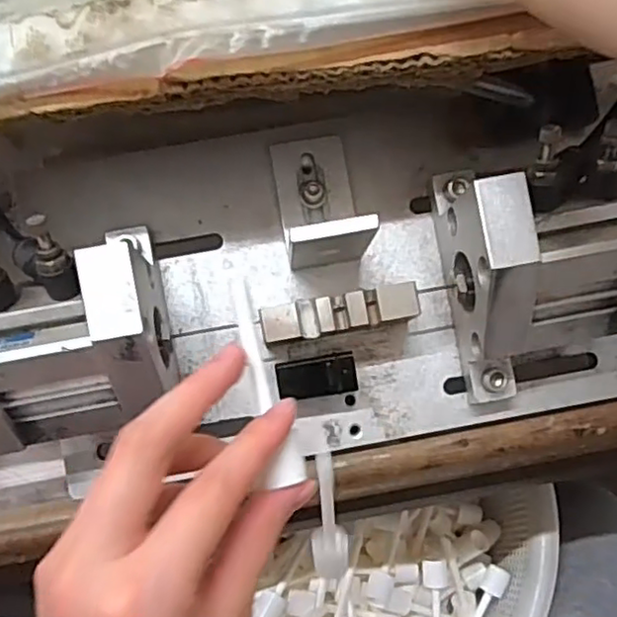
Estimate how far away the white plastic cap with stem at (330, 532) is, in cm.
32.9
